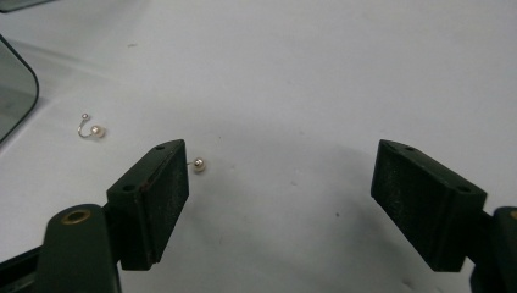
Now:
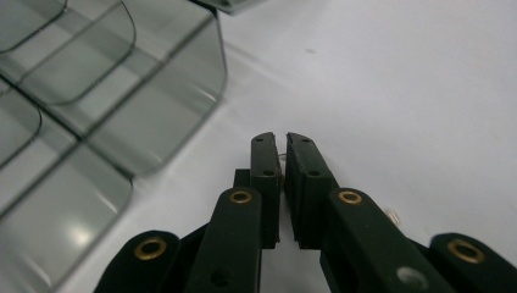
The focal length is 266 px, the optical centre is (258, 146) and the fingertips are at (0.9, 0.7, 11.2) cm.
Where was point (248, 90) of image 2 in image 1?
[69, 88]
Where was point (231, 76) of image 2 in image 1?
[51, 79]
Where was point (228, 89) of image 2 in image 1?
[48, 90]
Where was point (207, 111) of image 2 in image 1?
[25, 113]
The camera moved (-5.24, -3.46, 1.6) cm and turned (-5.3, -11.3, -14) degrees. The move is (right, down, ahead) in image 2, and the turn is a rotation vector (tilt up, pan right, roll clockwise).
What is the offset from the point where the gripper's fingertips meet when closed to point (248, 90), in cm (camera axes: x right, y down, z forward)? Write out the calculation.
In image 1: (69, 88)
Lens distortion: small
Without the rotation = (69, 88) rotated by (5.3, 11.3, 14) degrees = (155, 34)
Disparity in x = 155 - 248 = -93 px
Pixels from centre = 155 - 258 = -103 px
Depth = (focal length × move right - pixels from centre × move ahead) / disparity = (266 × (-5.24) - (-103) × 1.6) / (-93) = (-1393.84 - (-164.8)) / (-93) = -1229.04 / (-93) = 13.2 cm
Right of the camera = (x - centre x) × depth / focal length = (248 - 258) × 13.2 / 266 = -0.5 cm
Down from the camera = (y - centre y) × depth / focal length = (90 - 146) × 13.2 / 266 = -2.8 cm
From the fingertips = (right, down, depth) - fingertips = (-0.5, -2.8, 13.2) - (0.9, 0.7, 11.2) = (-1.4, -3.5, 2.0) cm
Between the fingers? no
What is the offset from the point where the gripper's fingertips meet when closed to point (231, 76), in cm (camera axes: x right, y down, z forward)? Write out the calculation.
In image 1: (51, 79)
Lens distortion: small
Without the rotation = (51, 79) rotated by (5.3, 11.3, 14) degrees = (142, 23)
Disparity in x = 142 - 231 = -89 px
Pixels from centre = 142 - 258 = -116 px
Depth = (focal length × move right - pixels from centre × move ahead) / disparity = (266 × (-5.24) - (-116) × 1.6) / (-89) = (-1393.84 - (-185.6)) / (-89) = -1208.24 / (-89) = 13.6 cm
Right of the camera = (x - centre x) × depth / focal length = (231 - 258) × 13.6 / 266 = -1.4 cm
Down from the camera = (y - centre y) × depth / focal length = (76 - 146) × 13.6 / 266 = -3.6 cm
From the fingertips = (right, down, depth) - fingertips = (-1.4, -3.6, 13.6) - (0.9, 0.7, 11.2) = (-2.3, -4.3, 2.4) cm
Between the fingers? no
